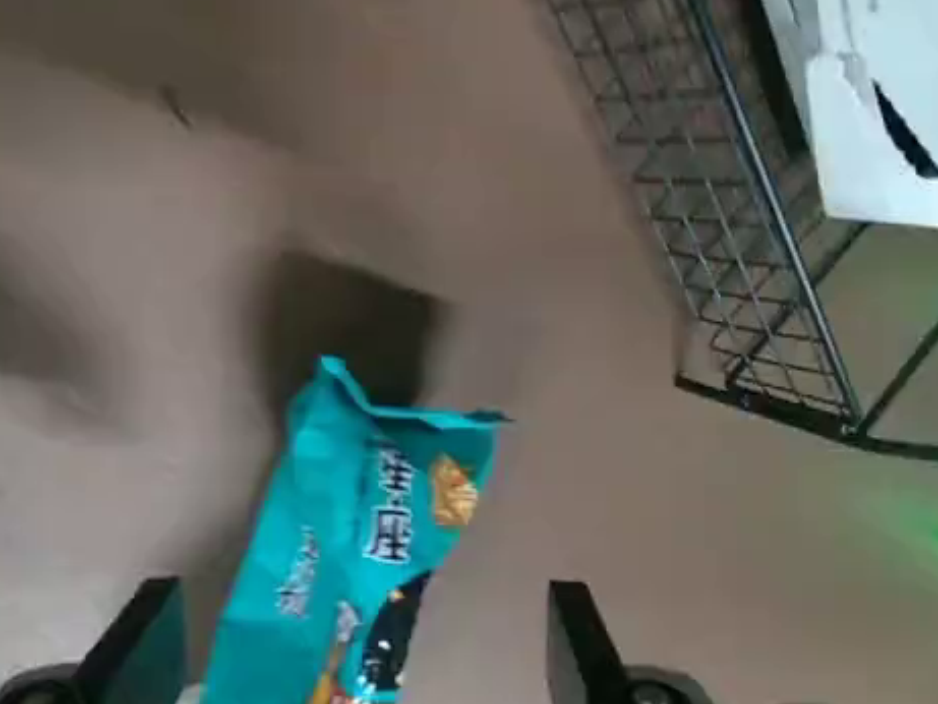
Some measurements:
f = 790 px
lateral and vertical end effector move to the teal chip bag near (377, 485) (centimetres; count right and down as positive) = 0.1, -2.0
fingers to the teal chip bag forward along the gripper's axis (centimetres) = 1.1
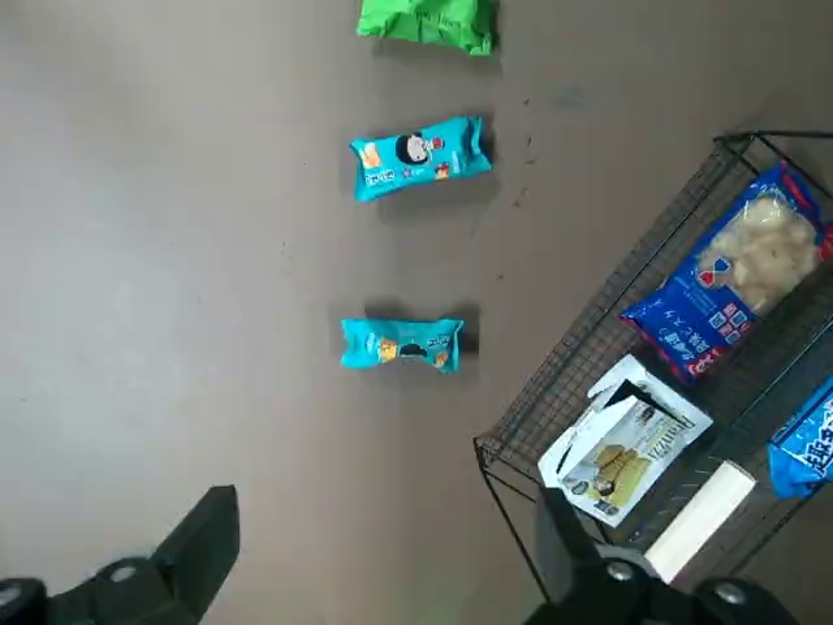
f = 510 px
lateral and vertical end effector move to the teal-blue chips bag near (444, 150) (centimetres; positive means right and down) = 3.1, -16.8
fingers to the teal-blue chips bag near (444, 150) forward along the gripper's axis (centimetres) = 32.4
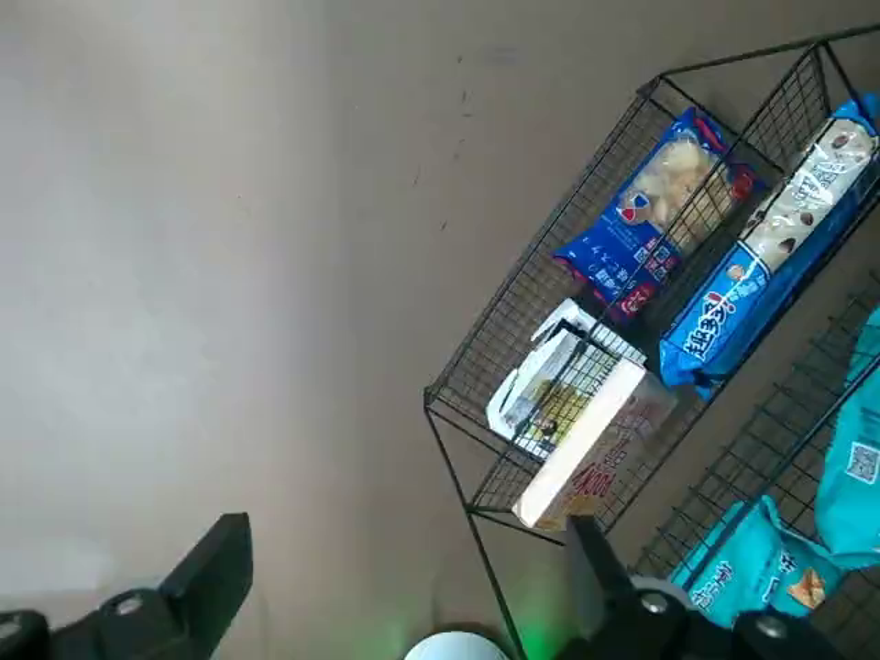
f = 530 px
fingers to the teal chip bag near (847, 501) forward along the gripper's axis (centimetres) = 7.0
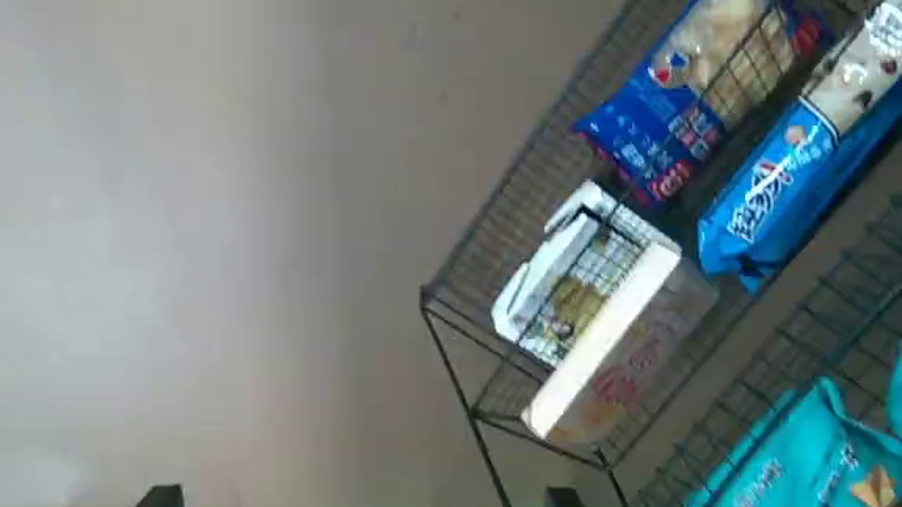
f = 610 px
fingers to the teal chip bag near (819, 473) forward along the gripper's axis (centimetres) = 6.0
